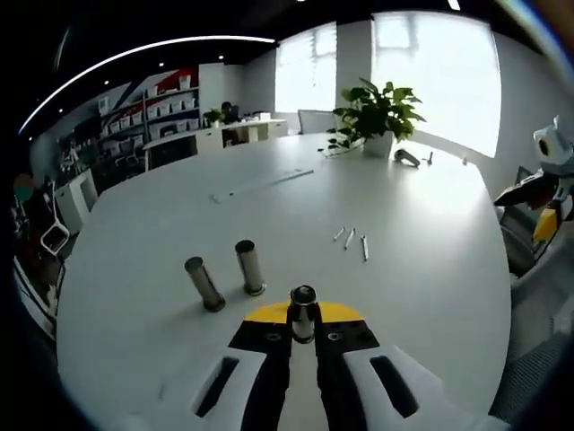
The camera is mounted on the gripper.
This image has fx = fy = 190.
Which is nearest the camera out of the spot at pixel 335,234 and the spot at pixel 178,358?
The spot at pixel 178,358 is closer.
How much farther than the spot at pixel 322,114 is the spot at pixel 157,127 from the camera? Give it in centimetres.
Just about 166.8 cm.
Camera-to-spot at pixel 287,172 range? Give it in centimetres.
Depth: 53.0 cm.
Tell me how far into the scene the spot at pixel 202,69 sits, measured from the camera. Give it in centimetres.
333.0 cm or so.
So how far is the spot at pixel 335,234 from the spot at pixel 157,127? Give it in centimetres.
I get 512.3 cm.
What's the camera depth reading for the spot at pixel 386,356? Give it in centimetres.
Depth: 5.3 cm.
